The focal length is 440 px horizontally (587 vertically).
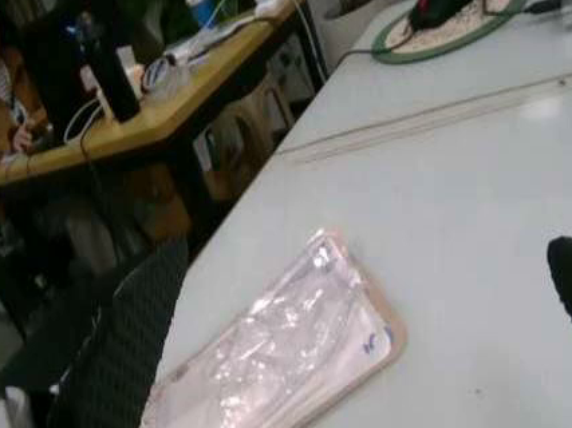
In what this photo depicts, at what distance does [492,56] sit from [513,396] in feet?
1.105

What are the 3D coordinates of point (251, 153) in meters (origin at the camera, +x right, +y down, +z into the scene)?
(-0.166, -0.226, 2.232)

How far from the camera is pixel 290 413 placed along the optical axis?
0.792ft

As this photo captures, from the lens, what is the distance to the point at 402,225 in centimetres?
32.0

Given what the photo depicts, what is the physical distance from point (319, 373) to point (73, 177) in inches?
49.27

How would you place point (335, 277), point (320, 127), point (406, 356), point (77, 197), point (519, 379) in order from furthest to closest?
1. point (77, 197)
2. point (320, 127)
3. point (335, 277)
4. point (406, 356)
5. point (519, 379)

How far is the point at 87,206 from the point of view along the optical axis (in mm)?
1741

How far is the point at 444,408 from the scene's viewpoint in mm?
206

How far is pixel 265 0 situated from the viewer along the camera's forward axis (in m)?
1.488

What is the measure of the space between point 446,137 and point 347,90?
211 mm

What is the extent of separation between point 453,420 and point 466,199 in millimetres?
145

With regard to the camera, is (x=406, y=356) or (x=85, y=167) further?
(x=85, y=167)

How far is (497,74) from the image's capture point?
416mm

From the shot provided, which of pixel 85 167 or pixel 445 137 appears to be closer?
pixel 445 137

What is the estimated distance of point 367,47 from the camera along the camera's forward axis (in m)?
0.658

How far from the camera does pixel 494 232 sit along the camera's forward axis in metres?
0.272

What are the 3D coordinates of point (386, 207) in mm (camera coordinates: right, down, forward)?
(82, -3, 344)

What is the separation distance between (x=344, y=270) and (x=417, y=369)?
8.6 cm

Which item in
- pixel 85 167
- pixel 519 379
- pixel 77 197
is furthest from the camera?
pixel 77 197

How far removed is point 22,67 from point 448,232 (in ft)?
6.286

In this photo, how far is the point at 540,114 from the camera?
0.340 meters

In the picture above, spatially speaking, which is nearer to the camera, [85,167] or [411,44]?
[411,44]

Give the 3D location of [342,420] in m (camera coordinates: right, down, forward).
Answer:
(0.031, 0.083, 0.227)
